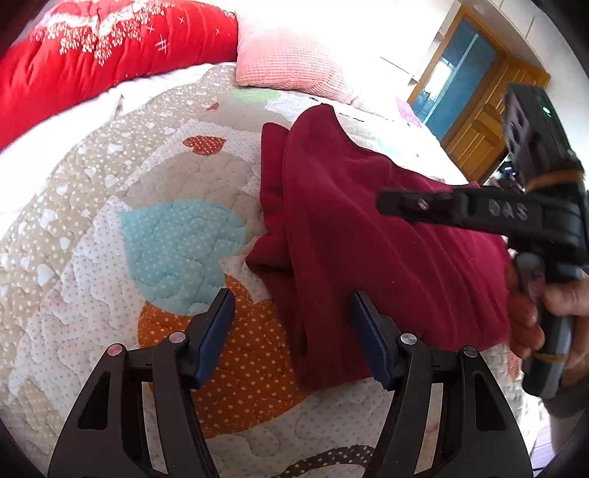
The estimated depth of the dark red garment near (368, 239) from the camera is 13.5 centimeters.
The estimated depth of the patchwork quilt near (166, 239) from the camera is 13.3 centimeters.
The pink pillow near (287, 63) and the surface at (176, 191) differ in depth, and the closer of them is the surface at (176, 191).
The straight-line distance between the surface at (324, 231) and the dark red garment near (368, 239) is 2.9 centimeters.
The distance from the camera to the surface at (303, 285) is 11.6 centimeters.
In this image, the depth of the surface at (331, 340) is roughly 10.6 centimeters.
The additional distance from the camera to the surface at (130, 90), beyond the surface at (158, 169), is 8.0 centimeters.
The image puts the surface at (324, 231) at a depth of 13.1 centimeters.
